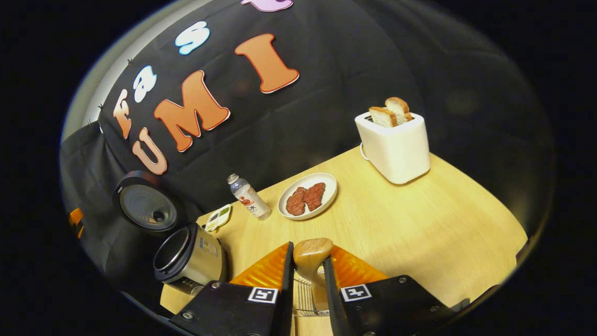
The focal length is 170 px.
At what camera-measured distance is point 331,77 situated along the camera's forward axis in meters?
0.552

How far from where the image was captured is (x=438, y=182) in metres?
0.295

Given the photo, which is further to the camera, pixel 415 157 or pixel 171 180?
pixel 171 180

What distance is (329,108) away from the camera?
2.028ft

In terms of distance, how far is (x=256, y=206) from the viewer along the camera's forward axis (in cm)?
52.8

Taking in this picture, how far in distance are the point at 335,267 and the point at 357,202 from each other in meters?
0.337

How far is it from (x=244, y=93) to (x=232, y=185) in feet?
1.358

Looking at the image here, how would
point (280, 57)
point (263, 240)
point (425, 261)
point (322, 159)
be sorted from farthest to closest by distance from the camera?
point (322, 159) > point (280, 57) > point (263, 240) > point (425, 261)

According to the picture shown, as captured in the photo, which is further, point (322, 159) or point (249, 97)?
point (322, 159)

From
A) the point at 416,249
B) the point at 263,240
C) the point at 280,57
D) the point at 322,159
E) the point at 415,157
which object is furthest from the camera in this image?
the point at 322,159

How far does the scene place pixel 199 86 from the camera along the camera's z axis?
0.541 metres

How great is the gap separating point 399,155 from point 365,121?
0.461 ft

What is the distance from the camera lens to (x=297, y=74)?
0.548 m

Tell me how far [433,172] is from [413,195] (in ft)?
0.347

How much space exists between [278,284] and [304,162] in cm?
68.0

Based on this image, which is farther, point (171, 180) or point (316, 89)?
point (171, 180)

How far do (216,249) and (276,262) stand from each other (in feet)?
1.350

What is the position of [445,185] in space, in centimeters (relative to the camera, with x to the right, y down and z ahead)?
(34.8, 4.7, 27.4)

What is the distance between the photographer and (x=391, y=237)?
0.862ft

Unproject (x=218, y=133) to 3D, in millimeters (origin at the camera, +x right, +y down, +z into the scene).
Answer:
(-363, -174, 668)

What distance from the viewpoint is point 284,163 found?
0.746m

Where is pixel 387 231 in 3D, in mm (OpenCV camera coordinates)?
(182, 149, 281)

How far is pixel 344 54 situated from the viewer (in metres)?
0.494
